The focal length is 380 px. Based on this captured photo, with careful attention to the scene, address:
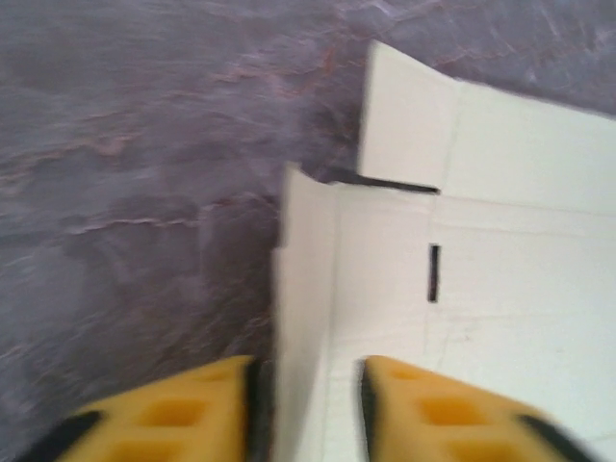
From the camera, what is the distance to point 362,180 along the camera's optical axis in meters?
0.124

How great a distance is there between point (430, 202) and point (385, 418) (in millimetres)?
88

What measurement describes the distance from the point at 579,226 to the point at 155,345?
18.0cm

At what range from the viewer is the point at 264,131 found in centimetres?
11.2

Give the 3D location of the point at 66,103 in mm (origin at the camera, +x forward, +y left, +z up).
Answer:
(92, 58, 32)

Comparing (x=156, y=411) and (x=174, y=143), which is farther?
(x=174, y=143)

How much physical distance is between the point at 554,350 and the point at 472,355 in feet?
0.157

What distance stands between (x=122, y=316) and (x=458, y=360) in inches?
4.55

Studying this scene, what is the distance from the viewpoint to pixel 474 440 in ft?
0.193

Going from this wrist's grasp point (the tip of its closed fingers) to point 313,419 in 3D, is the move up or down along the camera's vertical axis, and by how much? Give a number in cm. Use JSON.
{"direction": "down", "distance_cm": 2.3}

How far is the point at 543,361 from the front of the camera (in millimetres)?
158

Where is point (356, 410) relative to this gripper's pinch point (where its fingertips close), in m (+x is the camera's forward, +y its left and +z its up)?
(0.029, -0.016, -0.023)

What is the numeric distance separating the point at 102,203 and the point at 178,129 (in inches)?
1.09

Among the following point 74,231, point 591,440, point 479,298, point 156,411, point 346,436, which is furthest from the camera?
point 591,440

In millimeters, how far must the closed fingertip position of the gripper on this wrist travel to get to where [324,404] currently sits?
31

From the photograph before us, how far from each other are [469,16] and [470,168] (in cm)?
5.8

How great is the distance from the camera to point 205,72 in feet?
0.345

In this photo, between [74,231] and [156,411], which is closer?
[156,411]

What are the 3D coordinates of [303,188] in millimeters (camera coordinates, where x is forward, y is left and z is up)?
(116, 0, 13)

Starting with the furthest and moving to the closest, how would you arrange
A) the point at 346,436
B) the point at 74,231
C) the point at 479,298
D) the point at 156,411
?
the point at 479,298 > the point at 346,436 > the point at 74,231 > the point at 156,411

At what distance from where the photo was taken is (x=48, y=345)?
9.0 centimetres

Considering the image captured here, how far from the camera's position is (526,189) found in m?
0.155

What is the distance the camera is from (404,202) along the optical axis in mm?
131

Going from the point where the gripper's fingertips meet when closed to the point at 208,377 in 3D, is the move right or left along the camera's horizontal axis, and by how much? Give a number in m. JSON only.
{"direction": "left", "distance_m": 0.020}

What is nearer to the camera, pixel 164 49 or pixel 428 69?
pixel 164 49

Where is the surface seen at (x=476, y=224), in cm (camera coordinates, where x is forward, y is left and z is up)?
(14.4, -6.6, 0.3)

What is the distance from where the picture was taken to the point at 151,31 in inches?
3.93
